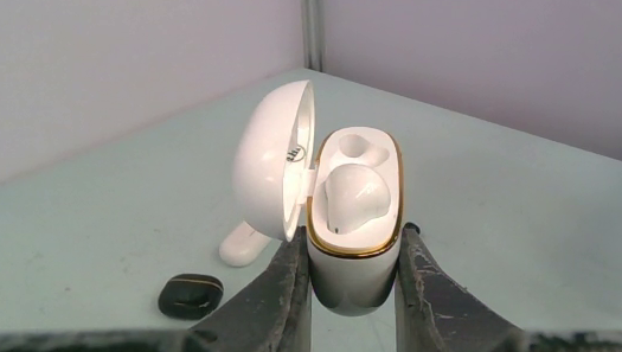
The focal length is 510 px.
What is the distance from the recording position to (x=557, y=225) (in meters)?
0.539

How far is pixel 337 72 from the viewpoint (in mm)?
1001

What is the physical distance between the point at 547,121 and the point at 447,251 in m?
0.355

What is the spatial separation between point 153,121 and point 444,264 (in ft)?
1.706

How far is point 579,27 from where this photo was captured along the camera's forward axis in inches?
25.88

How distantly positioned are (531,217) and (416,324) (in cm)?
52.1

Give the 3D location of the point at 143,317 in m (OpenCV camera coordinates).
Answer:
(-0.147, 0.126, 0.471)

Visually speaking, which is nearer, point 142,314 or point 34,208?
point 142,314

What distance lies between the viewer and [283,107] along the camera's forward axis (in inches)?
4.87

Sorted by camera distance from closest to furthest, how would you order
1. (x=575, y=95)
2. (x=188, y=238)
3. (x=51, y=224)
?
(x=188, y=238), (x=51, y=224), (x=575, y=95)

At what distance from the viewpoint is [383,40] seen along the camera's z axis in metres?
0.891

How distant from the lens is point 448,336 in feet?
0.240

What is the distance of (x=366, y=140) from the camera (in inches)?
5.35

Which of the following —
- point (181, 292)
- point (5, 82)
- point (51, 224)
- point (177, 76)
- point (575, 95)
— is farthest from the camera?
point (177, 76)

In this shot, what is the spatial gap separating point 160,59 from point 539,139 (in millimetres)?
574

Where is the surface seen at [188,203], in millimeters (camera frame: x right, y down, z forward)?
(-141, 32, 622)

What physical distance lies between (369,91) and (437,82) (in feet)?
0.393

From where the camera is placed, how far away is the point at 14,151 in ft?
2.260

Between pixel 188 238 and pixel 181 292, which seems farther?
pixel 188 238

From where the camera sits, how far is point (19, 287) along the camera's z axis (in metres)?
0.517

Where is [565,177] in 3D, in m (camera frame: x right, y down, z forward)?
(0.328, 0.002, 0.621)

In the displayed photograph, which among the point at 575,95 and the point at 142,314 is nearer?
the point at 142,314

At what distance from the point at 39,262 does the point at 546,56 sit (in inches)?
27.03
